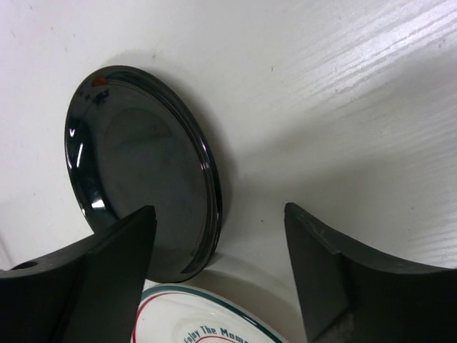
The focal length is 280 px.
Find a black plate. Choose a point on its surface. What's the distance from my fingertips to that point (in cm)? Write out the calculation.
Where the fingertips would meet: pixel (219, 210), depth ≈ 14.9 cm
Black plate: pixel (137, 149), depth ≈ 19.5 cm
Forward = object depth - fingertip depth = 19.5 - 14.9 = 4.6 cm
Right of the fingertips ≈ -5.9 cm
Down from the fingertips ≈ -3.6 cm
Distance = √(forward² + right² + down²) = √(4.6² + (-5.9)² + (-3.6)²) = 8.3 cm
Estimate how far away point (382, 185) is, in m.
0.123
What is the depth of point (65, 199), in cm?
28.4
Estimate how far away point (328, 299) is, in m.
0.082
